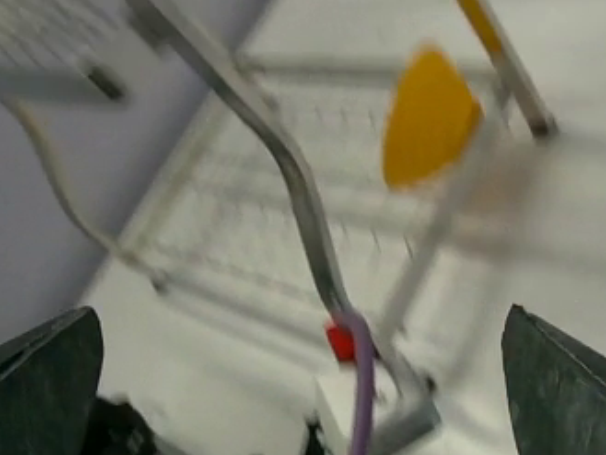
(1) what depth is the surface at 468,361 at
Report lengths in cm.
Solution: 56.9 cm
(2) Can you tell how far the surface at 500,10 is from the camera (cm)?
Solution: 77.0 cm
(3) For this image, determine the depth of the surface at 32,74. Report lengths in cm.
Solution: 39.0 cm
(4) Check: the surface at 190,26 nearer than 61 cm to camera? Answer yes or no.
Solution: Yes
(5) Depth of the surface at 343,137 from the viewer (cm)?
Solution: 80.4 cm
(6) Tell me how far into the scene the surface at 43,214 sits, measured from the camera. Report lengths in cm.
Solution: 91.7 cm
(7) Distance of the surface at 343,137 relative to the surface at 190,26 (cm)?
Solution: 45.3 cm
